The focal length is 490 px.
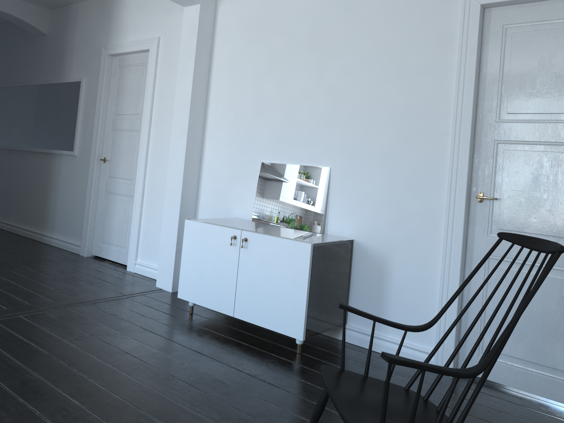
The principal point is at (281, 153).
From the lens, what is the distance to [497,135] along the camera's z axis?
3041 millimetres

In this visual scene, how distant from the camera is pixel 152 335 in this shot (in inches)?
128

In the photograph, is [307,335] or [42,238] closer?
[42,238]

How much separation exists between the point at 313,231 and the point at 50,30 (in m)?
5.00

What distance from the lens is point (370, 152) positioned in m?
3.51

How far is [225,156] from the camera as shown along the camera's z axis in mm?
4388

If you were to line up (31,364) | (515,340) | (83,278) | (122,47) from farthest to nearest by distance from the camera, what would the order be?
(122,47) → (83,278) → (515,340) → (31,364)

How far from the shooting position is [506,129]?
301 cm

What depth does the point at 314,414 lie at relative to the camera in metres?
1.95

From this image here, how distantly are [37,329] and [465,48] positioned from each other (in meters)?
3.33

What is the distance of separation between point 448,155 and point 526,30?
898mm

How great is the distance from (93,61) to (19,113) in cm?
187

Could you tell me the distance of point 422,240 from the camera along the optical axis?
10.6 feet

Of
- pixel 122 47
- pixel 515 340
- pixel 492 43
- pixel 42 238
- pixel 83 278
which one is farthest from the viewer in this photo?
pixel 42 238

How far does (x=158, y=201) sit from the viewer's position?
490cm

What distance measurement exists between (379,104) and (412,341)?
163cm

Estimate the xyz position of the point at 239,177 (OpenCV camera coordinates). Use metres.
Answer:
(-0.37, 0.21, 4.26)

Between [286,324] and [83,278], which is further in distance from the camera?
[83,278]

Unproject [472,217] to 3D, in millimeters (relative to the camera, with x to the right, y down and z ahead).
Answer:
(1212, 409, 3090)

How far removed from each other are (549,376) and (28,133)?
6.55 meters

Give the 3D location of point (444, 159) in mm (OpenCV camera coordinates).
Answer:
(1063, 38, 3179)

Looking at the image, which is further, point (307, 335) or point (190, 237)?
point (307, 335)

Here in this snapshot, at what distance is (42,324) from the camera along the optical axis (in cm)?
327
